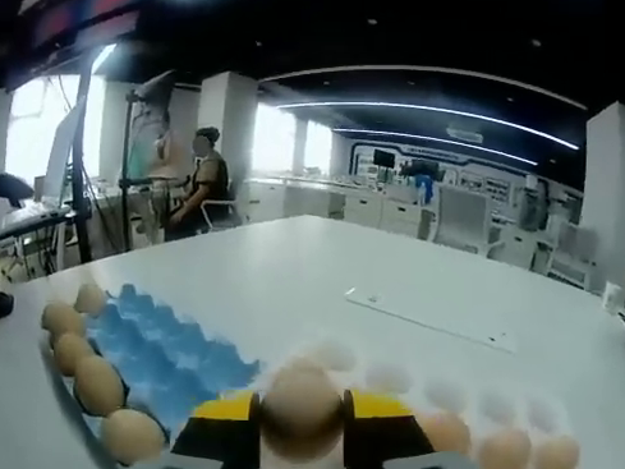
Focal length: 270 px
How far is the spot at pixel (116, 83) from me, looking through this camera? No need to be exact.
304 cm.
Could you estimate how far the spot at pixel (284, 454) is from the camera? No need to be exact.
8 cm.
Say whether the spot at pixel (274, 225) is located less than 60 cm from the camera that shot this. Yes or no?
No.
